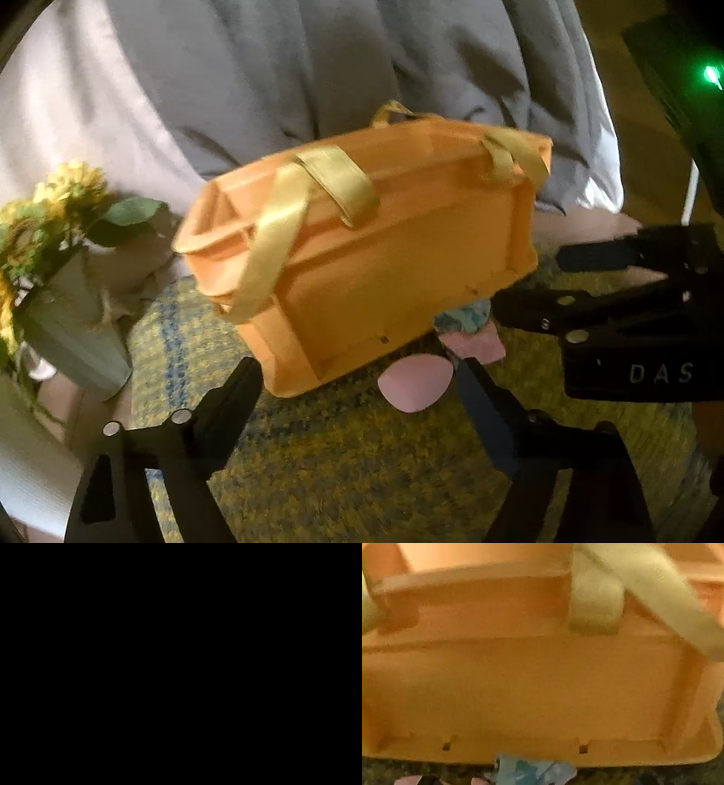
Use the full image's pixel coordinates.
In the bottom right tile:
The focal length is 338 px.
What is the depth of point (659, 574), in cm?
10.7
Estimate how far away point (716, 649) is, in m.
0.13
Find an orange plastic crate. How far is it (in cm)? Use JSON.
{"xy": [531, 674], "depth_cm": 17.6}
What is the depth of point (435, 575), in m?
0.13
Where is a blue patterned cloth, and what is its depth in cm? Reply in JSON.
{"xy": [531, 775], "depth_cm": 18.7}
